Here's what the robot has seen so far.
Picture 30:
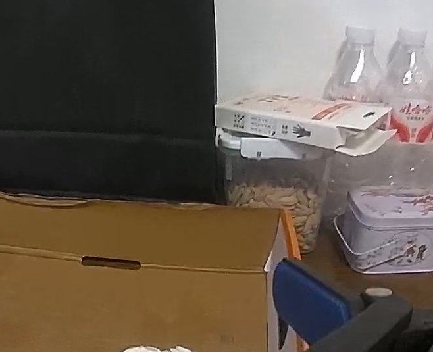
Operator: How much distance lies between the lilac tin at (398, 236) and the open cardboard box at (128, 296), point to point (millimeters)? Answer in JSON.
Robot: {"answer_mm": 257}
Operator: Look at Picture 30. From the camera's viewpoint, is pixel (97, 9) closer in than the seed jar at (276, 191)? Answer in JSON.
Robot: {"answer": true}
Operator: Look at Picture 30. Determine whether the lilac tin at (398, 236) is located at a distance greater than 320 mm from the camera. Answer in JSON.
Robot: {"answer": true}
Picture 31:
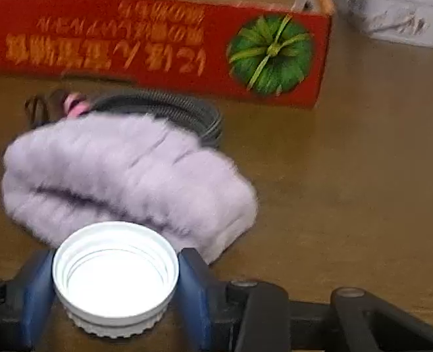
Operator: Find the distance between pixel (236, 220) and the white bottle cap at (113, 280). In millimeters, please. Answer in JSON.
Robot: {"answer_mm": 69}
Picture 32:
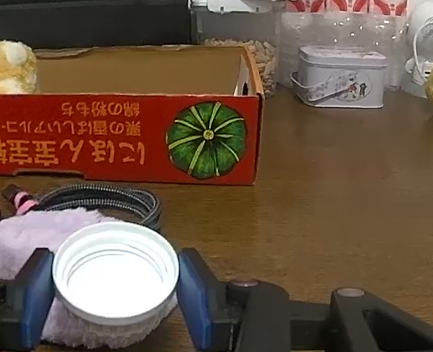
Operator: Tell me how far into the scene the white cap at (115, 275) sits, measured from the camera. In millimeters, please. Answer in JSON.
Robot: {"answer_mm": 131}
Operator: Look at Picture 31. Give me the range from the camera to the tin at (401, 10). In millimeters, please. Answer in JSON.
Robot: {"answer_mm": 507}
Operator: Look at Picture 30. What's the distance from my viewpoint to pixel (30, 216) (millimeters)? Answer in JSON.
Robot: {"answer_mm": 450}
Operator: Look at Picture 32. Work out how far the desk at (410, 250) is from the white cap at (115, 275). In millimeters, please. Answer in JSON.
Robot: {"answer_mm": 220}
